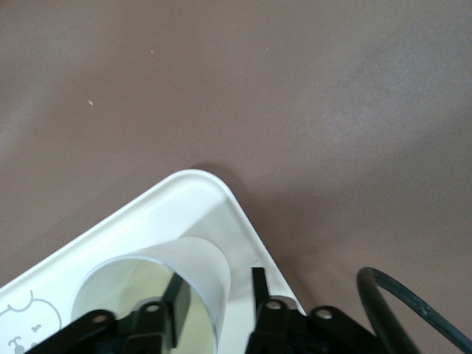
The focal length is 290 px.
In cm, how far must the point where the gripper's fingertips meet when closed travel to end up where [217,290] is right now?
1.0

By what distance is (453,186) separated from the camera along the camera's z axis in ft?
0.61

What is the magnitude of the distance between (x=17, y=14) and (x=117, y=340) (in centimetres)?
27.0

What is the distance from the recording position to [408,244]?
7.54 inches

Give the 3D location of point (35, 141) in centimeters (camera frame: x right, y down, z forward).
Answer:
(-16.9, -3.0, 23.6)

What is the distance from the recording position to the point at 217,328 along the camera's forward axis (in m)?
0.13

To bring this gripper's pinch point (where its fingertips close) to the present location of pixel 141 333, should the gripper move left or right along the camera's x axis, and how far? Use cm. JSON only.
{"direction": "left", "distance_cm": 2.2}

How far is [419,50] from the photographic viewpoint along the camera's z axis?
0.19 meters

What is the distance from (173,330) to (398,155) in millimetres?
172

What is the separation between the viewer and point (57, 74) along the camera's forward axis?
230 millimetres

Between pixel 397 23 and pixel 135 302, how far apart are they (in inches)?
9.93

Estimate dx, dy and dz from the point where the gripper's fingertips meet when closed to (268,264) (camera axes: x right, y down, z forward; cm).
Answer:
(3.2, 0.1, 3.7)

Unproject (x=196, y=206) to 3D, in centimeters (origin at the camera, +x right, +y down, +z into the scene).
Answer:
(-3.0, 2.1, 21.0)

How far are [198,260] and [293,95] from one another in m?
0.13

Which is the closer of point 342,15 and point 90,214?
point 342,15

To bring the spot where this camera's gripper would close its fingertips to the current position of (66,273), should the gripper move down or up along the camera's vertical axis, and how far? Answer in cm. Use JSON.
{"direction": "down", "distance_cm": 2.0}

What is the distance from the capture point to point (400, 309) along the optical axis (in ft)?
0.63

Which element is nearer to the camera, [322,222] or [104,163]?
[322,222]

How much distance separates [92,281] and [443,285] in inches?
8.59

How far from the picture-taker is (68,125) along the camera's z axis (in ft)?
0.76

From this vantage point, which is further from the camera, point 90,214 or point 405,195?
point 90,214

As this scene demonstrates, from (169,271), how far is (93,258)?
7.2cm

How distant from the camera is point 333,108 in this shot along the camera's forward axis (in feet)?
0.65

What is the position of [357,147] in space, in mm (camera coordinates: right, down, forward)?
(82, -21, 195)

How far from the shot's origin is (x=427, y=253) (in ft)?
0.62
